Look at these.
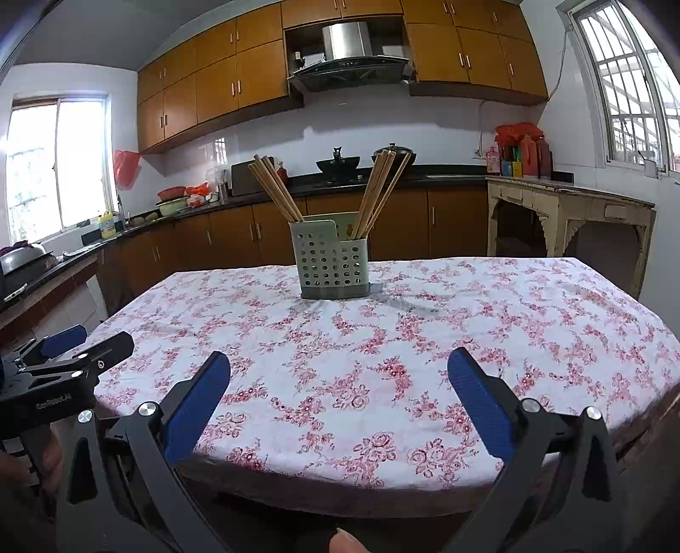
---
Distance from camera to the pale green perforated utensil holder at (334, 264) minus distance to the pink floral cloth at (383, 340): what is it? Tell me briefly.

About 10.8 cm.

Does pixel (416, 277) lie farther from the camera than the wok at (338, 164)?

No.

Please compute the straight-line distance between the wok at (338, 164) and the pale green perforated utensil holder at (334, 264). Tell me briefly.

About 139.8 cm apart.

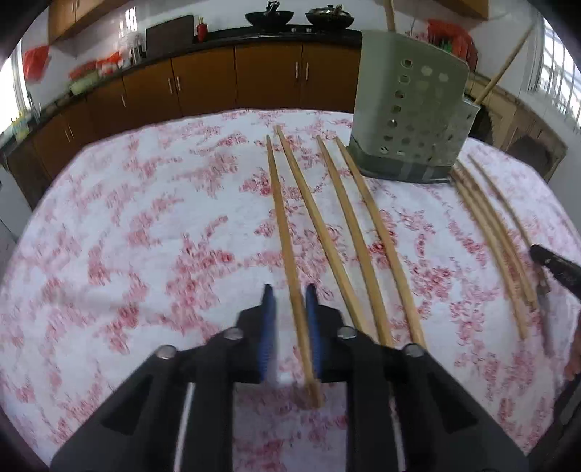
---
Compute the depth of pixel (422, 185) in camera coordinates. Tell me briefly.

20.7 cm from the camera.

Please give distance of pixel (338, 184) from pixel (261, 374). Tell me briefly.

Roughly 16.8 cm.

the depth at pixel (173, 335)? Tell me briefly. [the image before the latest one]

39.4 cm from the camera.

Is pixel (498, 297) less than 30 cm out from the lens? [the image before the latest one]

No.

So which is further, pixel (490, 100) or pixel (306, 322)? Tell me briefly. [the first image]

Pixel (490, 100) is more distant.

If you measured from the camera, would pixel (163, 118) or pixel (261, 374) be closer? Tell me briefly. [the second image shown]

Pixel (261, 374) is closer.

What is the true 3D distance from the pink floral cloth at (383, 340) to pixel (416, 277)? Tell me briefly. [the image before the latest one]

Just about 22.6 cm.

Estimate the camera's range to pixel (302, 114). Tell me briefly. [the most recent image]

Pixel (302, 114) sits about 30.6 cm away.

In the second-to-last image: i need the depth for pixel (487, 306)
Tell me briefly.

Around 38.5 cm.

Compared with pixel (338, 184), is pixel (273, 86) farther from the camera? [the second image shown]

Yes.

